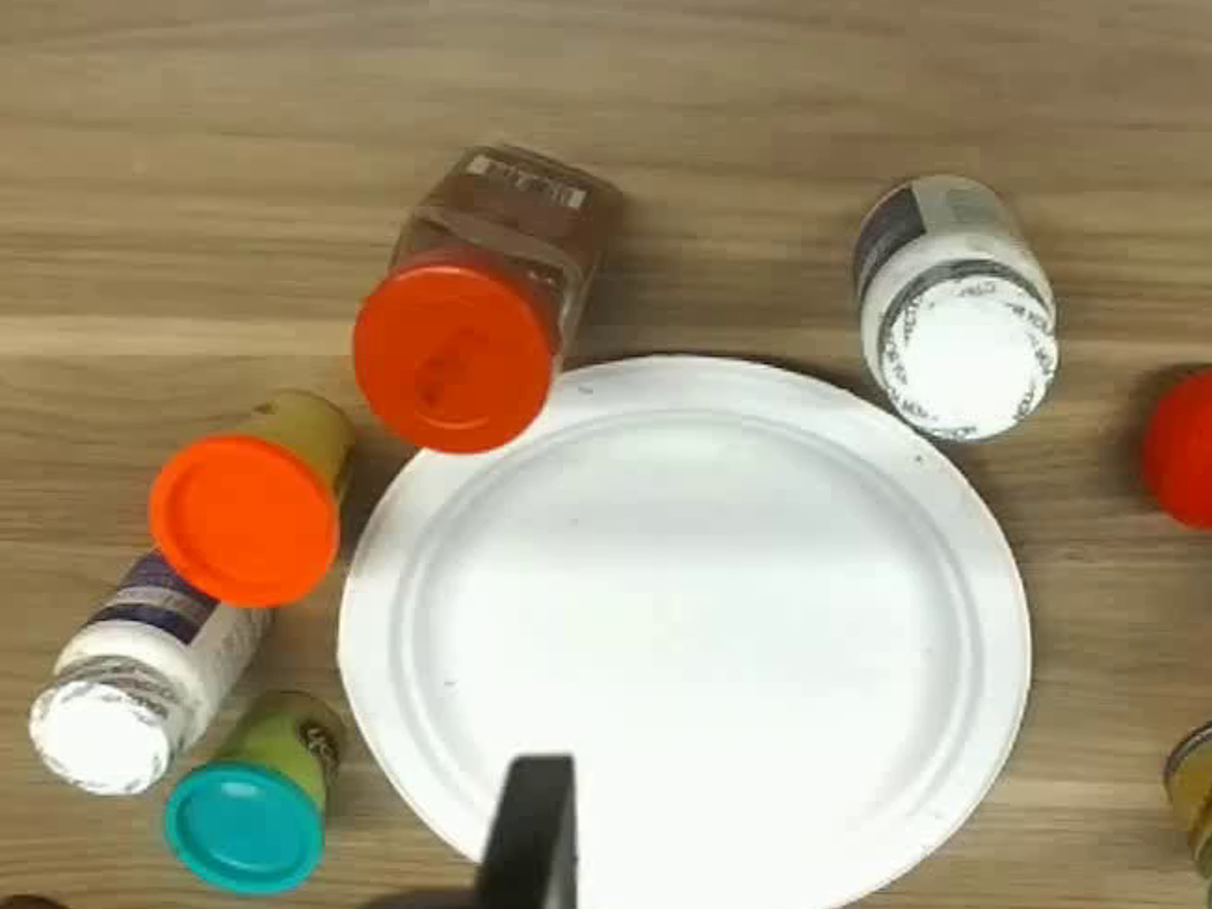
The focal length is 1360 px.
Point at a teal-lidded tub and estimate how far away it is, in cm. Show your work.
Pixel: (255, 803)
Opposite edges: (233, 892), (266, 694)
Size in pixels = √((266 − 233)² + (892 − 694)²) = 201 px
Real size ≈ 6.6 cm
Distance = focal length × real size ÷ size in pixels = 1360 × 6.6 ÷ 201 = 44.7 cm
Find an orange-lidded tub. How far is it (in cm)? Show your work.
Pixel: (250, 506)
Opposite edges: (232, 604), (260, 405)
Size in pixels = √((260 − 232)² + (604 − 405)²) = 201 px
Real size ≈ 5.8 cm
Distance = focal length × real size ÷ size in pixels = 1360 × 5.8 ÷ 201 = 39.2 cm
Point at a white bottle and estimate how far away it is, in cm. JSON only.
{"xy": [155, 675], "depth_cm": 38.6}
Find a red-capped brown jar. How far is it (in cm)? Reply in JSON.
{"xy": [497, 294], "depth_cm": 28.8}
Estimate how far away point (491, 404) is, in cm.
29.9
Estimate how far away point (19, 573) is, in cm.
45.6
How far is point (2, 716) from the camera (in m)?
0.49
